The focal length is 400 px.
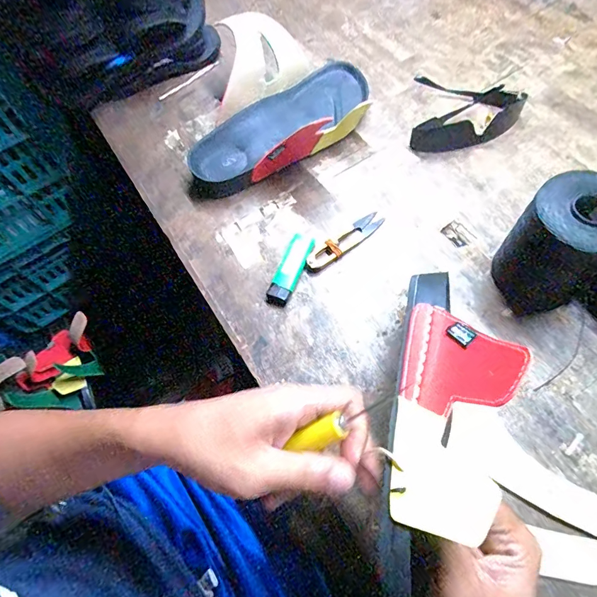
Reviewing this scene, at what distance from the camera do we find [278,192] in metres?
0.462

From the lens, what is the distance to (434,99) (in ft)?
1.648

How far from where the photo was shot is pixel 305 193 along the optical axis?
46.0 centimetres

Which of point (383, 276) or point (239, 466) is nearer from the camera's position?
point (239, 466)

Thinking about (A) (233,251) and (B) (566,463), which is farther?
(A) (233,251)

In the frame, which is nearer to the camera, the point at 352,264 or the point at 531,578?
the point at 531,578

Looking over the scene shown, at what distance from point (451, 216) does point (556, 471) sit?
25.6cm

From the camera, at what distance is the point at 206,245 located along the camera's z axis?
43.6cm

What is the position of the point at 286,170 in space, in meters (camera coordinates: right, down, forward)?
(-0.014, -0.151, 0.468)

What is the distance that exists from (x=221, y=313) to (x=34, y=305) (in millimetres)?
613

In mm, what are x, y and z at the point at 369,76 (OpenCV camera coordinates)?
(95, -299, 533)

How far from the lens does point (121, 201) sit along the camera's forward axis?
76.8cm

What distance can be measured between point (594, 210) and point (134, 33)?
0.526 metres

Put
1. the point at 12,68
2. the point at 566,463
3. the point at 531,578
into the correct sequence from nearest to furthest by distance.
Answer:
the point at 531,578, the point at 566,463, the point at 12,68

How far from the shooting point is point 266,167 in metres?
0.448

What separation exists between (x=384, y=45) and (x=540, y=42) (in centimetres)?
20.7

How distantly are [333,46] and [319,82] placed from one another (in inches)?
4.20

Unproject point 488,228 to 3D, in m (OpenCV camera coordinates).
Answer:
(0.202, -0.075, 0.421)

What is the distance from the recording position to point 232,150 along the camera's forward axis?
0.469 meters

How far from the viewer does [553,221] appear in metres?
0.301

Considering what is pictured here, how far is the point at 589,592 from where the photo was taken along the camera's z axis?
27.9 centimetres

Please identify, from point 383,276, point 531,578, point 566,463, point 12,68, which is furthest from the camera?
point 12,68

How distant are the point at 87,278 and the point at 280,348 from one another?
0.623m
